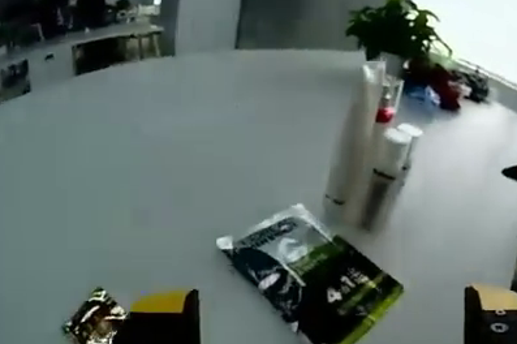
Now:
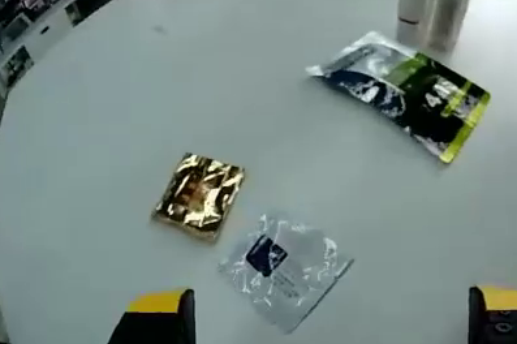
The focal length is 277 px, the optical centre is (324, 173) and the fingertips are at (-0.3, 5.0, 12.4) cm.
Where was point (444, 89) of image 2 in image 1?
[351, 282]
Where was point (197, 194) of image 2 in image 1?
[98, 328]
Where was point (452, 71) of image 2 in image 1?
[368, 259]
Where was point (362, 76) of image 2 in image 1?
[268, 258]
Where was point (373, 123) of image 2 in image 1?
[262, 312]
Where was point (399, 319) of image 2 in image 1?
out of view
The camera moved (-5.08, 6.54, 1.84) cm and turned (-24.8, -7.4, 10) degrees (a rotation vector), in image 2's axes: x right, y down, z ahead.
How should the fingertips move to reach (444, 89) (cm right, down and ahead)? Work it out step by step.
Same point in image 1: (351, 282)
Lens distortion: too large to triangulate
Depth ≈ 24.4 cm
Right of the camera ≈ 11.8 cm
Down from the camera ≈ -8.3 cm
From the fingertips = (right, down, depth) - fingertips = (11.8, -8.3, 24.4) - (-0.3, 5.0, 12.4) = (12.1, -13.3, 12.0) cm
Is that point where the fingertips would close? no
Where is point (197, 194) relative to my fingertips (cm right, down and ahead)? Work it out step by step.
Same point in image 1: (98, 328)
Lens distortion: too large to triangulate
Depth ≈ 19.3 cm
Right of the camera ≈ -9.6 cm
Down from the camera ≈ 1.6 cm
From the fingertips = (right, down, depth) - fingertips = (-9.6, 1.6, 19.3) - (-0.3, 5.0, 12.4) = (-9.3, -3.4, 6.9) cm
Is that point where the fingertips would close? no
